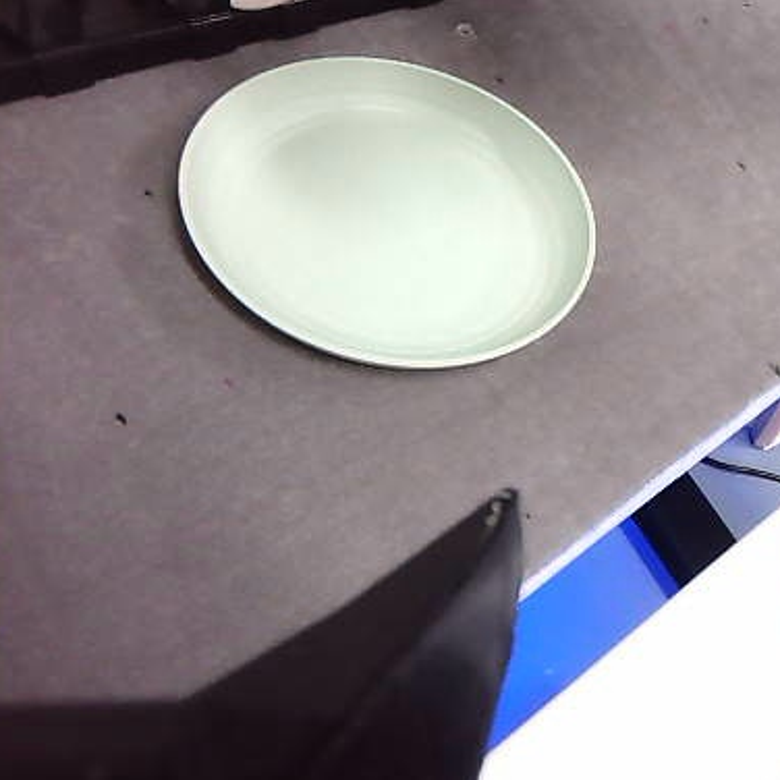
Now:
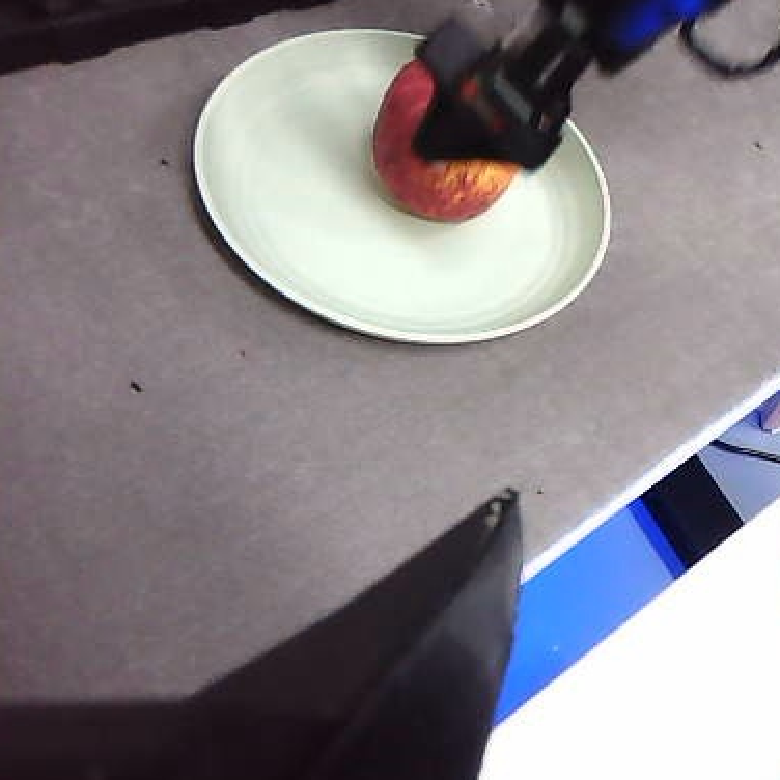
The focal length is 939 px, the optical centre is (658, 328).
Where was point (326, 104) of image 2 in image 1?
[311, 134]
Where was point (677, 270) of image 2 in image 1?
[662, 291]
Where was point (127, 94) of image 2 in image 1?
[111, 126]
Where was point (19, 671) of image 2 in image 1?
hidden
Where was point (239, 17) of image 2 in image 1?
[223, 48]
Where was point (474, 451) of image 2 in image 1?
[461, 476]
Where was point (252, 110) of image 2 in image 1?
[236, 140]
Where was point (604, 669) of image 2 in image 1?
[595, 693]
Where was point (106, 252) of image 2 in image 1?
[91, 283]
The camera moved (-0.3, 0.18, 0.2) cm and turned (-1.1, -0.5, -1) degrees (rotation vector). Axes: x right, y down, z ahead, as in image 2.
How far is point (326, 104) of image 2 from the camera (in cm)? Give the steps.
Same point in image 1: (311, 134)
Lens distortion: small
Without the rotation = (311, 134) rotated by (1.1, 0.5, 1) degrees = (322, 110)
Disparity in y = 110 − 104 = 6 px, too small to triangulate
Depth by eye ≈ 49.6 cm
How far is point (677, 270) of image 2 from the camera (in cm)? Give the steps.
Same point in image 1: (662, 291)
Lens distortion: small
Without the rotation = (662, 291) rotated by (1.1, 0.5, 1) degrees = (671, 273)
Disparity in x = 671 − 677 = -6 px, too small to triangulate
Depth by eye ≈ 53.1 cm
